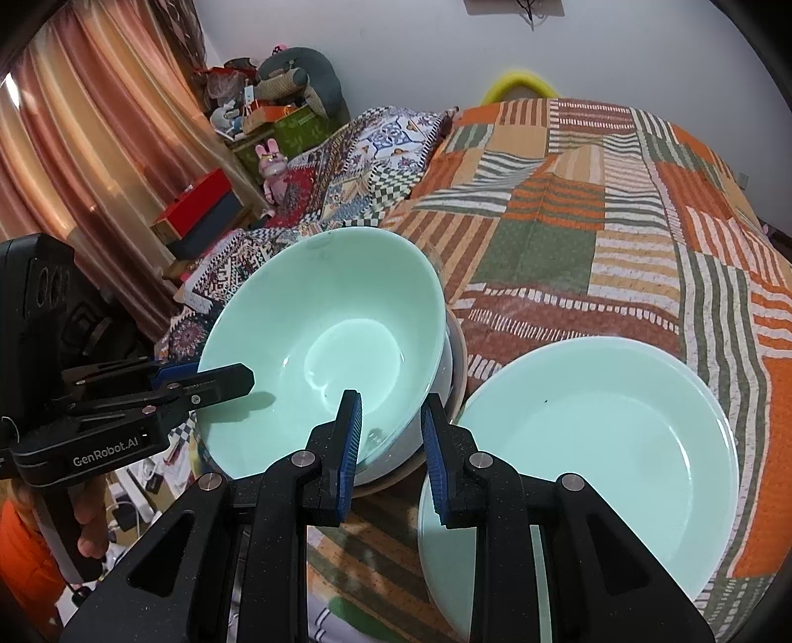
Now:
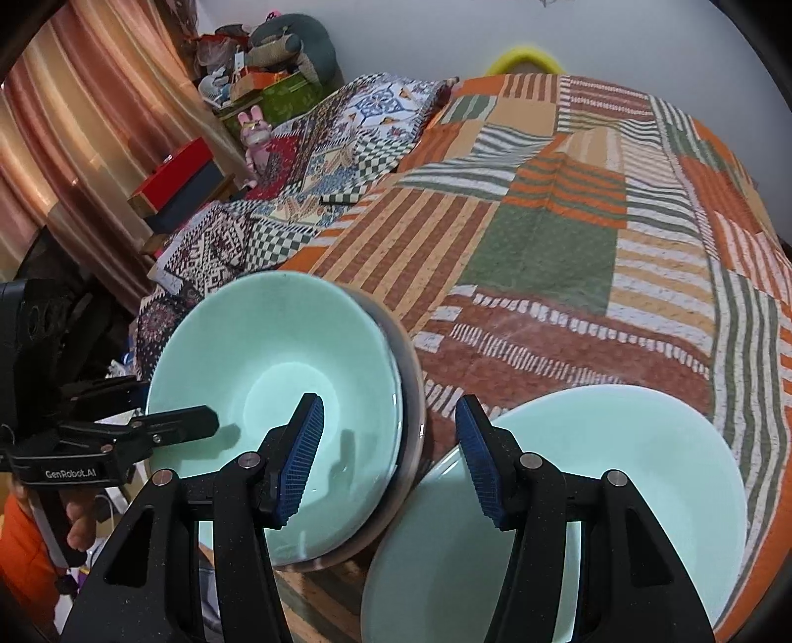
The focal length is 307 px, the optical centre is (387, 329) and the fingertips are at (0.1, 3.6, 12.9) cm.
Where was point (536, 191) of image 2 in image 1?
[529, 207]
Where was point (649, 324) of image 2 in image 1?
[623, 297]
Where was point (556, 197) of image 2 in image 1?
[545, 210]
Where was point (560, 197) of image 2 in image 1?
[549, 209]
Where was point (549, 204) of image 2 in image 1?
[540, 216]
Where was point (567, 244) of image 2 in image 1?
[555, 246]
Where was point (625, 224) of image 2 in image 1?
[603, 226]
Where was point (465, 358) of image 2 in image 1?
[481, 333]
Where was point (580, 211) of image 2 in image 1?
[565, 220]
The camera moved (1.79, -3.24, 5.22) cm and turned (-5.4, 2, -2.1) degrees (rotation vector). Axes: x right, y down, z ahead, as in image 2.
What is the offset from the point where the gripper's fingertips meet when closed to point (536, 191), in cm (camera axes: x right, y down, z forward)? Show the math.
In image 1: (529, 207)
Lens distortion: too large to triangulate
Depth ≈ 23.6 cm
Right of the camera ≈ 13.7 cm
Down from the camera ≈ -12.6 cm
Offset = (right, down, depth) − fingertips = (13.7, -12.6, 23.6) − (0.1, 3.6, 12.9) = (13.6, -16.2, 10.7) cm
Would the fingertips close on that exact spot? no
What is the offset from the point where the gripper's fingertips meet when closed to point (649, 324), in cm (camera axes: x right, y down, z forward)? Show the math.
In image 1: (623, 297)
Lens distortion: too large to triangulate
Depth ≈ 13.3 cm
Right of the camera ≈ 15.7 cm
Down from the camera ≈ -0.3 cm
Offset = (right, down, depth) − fingertips = (15.7, -0.3, 13.3) − (0.1, 3.6, 12.9) = (15.6, -3.9, 0.4) cm
Would the fingertips close on that exact spot? no
